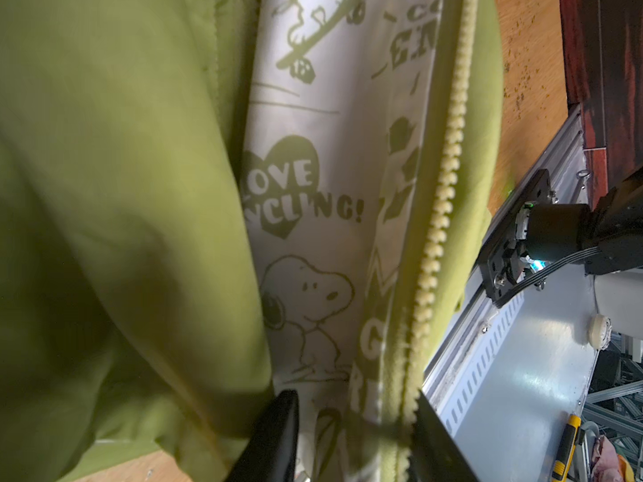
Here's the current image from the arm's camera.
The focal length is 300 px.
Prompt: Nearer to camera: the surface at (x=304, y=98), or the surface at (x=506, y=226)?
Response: The surface at (x=304, y=98).

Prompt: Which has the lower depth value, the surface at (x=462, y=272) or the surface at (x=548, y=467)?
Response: The surface at (x=462, y=272).

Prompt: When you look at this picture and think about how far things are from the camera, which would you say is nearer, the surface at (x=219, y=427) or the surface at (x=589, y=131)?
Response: The surface at (x=219, y=427).

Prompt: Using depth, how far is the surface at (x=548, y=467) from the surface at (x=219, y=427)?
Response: 64.7 centimetres.

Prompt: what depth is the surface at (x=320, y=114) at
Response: 10.6 centimetres.

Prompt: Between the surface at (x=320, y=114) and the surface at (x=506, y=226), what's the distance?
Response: 29.1 centimetres.

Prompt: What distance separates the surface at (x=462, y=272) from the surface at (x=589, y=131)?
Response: 62.5 centimetres.

